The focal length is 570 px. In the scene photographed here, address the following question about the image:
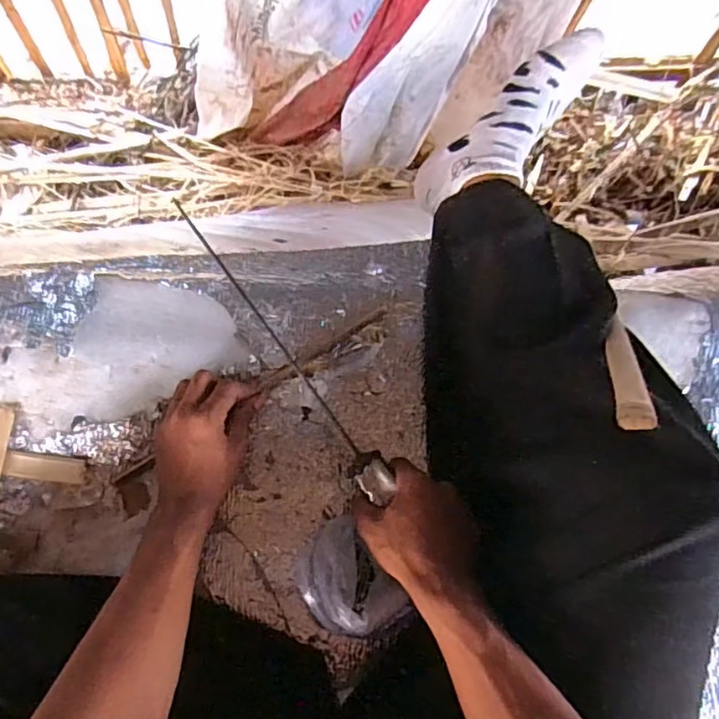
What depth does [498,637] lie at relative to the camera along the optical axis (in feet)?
1.202

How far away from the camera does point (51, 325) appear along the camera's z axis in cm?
51.3

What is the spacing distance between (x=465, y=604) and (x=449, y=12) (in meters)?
0.798

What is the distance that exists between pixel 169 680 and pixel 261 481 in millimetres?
198

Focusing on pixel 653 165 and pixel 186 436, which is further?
pixel 653 165

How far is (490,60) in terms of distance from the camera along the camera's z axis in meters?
1.023

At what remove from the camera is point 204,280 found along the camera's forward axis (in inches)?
22.20

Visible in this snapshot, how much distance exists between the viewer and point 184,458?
460mm

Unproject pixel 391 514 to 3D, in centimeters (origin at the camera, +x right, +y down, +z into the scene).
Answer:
(2.3, 12.6, 45.0)

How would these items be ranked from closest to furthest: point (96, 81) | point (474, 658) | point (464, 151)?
point (474, 658) < point (464, 151) < point (96, 81)

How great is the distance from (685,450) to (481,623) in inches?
7.05

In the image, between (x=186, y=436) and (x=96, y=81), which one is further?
(x=96, y=81)

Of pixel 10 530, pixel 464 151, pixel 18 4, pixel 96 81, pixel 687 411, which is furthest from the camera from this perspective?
pixel 96 81

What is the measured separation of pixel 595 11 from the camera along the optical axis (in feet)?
4.139

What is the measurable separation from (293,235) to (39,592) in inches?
21.03

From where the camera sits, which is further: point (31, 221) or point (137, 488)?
point (31, 221)

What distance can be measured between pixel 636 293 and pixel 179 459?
19.13 inches

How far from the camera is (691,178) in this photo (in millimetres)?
1188

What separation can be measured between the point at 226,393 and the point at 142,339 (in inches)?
4.16

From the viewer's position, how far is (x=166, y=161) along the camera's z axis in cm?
116.3

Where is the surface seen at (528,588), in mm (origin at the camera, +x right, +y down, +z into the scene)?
(120, 168, 411)

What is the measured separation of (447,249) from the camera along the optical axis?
0.596 metres

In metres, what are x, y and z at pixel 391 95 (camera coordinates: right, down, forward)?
(0.042, -0.413, 0.992)
